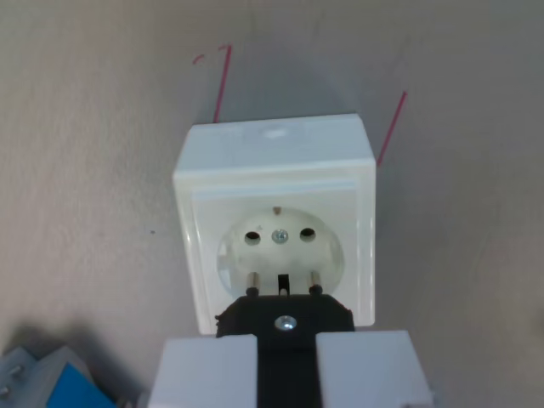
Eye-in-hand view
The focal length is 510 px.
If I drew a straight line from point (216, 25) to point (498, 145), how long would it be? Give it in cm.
about 11.2 centimeters
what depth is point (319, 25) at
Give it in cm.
about 17.6 centimeters
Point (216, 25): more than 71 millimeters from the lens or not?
yes
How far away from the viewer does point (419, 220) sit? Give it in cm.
about 20.9 centimeters
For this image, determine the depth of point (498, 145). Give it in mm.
about 194 millimeters
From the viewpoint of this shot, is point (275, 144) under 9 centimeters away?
no
